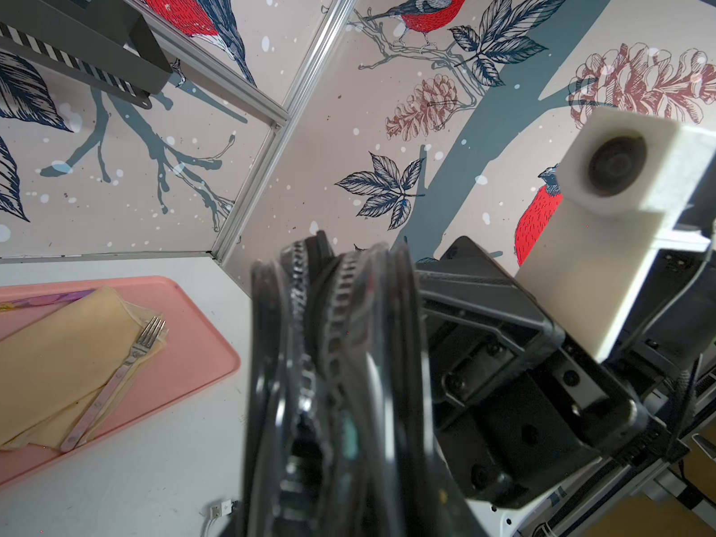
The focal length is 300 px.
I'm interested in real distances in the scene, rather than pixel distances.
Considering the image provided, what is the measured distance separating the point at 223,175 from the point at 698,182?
0.840 meters

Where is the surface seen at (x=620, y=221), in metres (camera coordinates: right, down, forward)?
(0.095, -0.016, 0.111)

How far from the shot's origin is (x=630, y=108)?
1.792 ft

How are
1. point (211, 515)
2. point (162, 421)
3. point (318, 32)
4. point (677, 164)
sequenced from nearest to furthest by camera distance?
point (677, 164), point (211, 515), point (162, 421), point (318, 32)

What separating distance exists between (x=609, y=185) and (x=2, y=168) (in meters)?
0.712

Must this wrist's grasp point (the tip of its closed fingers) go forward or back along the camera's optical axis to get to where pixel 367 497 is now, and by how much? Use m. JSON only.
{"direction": "back", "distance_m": 0.043}

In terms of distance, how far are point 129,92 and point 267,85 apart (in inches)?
15.64

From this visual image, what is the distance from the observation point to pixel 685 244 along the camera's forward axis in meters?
0.108

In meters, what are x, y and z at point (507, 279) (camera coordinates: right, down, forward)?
(0.066, 0.005, 0.136)

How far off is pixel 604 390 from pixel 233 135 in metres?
0.808

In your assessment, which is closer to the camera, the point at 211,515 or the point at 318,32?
the point at 211,515

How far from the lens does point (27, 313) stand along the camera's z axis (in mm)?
417

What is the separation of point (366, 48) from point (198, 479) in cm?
85.1

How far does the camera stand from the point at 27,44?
0.284 m

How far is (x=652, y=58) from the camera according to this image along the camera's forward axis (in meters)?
0.531

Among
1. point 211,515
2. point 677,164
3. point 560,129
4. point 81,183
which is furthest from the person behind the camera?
point 560,129

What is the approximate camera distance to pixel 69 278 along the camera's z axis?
20.07 inches

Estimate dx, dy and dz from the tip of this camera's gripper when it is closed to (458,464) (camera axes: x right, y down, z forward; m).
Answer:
(0.043, 0.026, 0.029)

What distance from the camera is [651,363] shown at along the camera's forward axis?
0.528 feet

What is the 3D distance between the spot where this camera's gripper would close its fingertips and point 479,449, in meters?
0.059

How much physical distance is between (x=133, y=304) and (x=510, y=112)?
80.2 centimetres

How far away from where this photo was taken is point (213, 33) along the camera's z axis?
0.555 metres

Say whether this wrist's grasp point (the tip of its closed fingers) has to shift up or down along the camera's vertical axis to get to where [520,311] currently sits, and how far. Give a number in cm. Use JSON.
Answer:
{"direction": "up", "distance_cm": 3.4}

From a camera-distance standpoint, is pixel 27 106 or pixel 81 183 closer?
pixel 27 106

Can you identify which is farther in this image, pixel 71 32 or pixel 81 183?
pixel 81 183

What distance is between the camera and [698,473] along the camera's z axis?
1.785 ft

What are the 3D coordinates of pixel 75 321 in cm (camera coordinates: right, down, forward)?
(-41.9, 7.3, 43.7)
